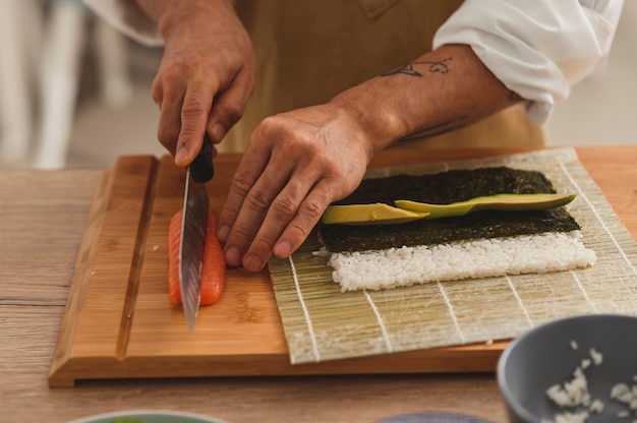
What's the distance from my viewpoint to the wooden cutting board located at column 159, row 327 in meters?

Somewhere near 0.886 meters.

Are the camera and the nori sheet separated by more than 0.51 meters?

yes

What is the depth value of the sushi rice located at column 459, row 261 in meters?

Estimated at 0.921 meters.

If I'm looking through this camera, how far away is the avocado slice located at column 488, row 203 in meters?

About 0.963 meters.

